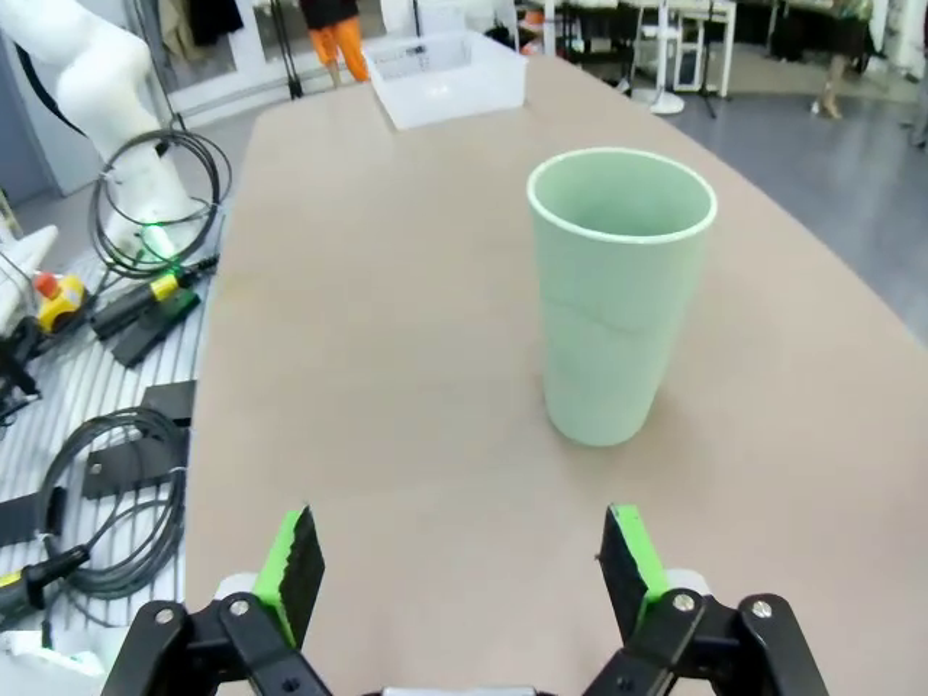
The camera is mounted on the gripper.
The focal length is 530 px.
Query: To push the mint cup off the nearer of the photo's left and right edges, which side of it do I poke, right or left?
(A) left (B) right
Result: A
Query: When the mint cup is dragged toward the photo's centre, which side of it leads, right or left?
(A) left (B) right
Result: A
